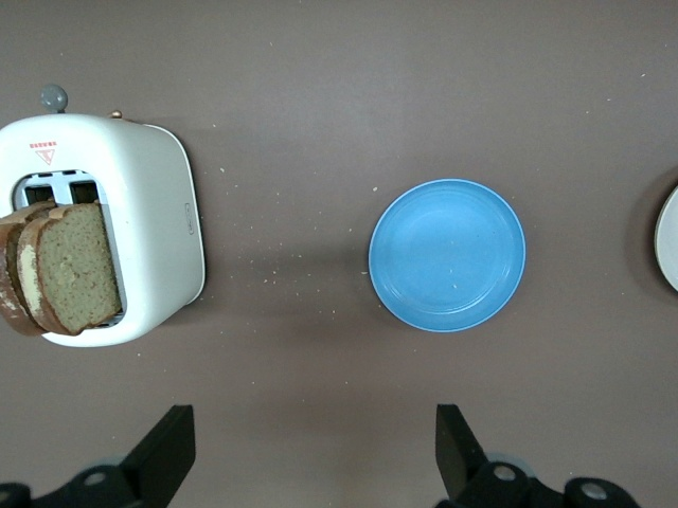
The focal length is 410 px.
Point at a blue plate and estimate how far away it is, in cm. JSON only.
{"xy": [448, 242], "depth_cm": 53.4}
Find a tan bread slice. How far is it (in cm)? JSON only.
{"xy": [67, 275], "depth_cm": 33.9}
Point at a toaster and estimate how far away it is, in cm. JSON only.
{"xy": [67, 158], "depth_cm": 36.4}
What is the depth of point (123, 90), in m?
0.504
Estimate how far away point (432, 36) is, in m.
0.488
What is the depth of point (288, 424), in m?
0.599
